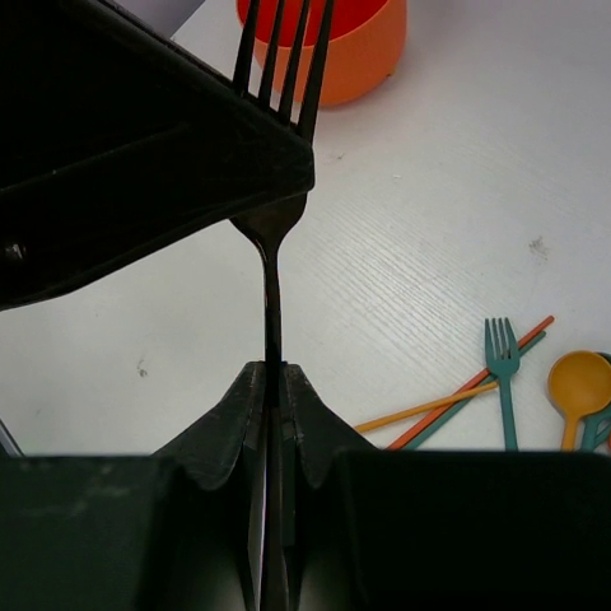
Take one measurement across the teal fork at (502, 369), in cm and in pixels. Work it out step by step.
Actual size ≈ 8.0 cm
Endpoints: (502, 320), (502, 427)
Size in the image = 427 − 320 = 107 px
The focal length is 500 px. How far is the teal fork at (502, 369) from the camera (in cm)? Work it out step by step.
Depth = focal length × actual size / size in the image = 500 × 8.0 / 107 = 37.4 cm
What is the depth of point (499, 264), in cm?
40.1
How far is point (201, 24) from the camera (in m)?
0.588
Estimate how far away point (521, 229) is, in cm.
40.5
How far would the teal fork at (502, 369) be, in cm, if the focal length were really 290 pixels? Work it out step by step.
Depth = focal length × actual size / size in the image = 290 × 8.0 / 107 = 21.7 cm
